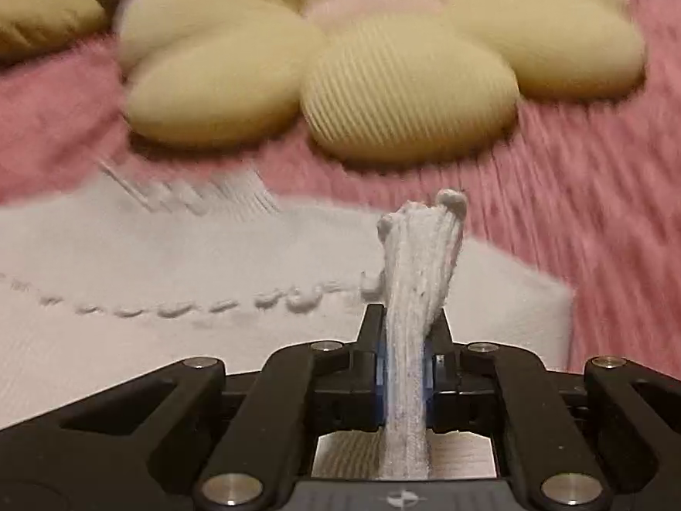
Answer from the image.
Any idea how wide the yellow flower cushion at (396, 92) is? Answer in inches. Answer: I'd put it at 5.9 in.
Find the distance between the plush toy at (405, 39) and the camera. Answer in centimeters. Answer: It's 40.7 cm away.
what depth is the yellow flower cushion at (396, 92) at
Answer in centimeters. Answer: I'd say 37.4 cm.
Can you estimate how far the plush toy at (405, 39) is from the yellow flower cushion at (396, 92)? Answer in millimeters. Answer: 55 mm
